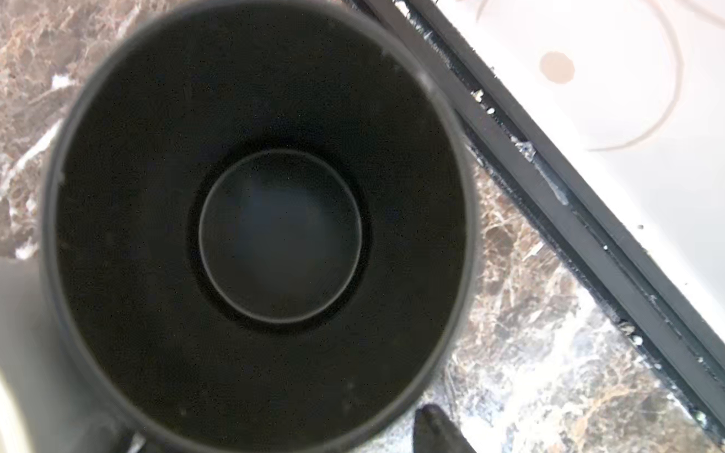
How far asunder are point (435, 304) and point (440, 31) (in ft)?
0.599

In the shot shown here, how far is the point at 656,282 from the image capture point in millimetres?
236

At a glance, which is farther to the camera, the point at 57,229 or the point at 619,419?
the point at 619,419

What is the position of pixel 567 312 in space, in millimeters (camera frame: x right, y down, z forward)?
(89, 36, 182)

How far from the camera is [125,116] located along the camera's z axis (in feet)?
0.228

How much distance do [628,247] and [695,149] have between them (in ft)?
0.209

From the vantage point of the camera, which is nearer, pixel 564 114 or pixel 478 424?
pixel 478 424

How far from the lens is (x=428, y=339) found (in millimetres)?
76

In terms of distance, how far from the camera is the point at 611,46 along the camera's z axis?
0.182m

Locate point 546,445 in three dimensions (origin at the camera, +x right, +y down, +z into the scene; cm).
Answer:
(7.7, 8.8, 17.7)

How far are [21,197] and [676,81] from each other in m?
0.280

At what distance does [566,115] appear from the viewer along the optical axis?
222mm

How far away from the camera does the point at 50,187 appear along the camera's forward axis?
5.7 centimetres

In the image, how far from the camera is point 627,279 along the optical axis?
0.192 meters

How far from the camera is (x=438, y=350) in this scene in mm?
72

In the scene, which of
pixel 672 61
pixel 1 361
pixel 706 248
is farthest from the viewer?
pixel 706 248

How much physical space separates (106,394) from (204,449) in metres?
0.019

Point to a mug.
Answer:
(263, 232)
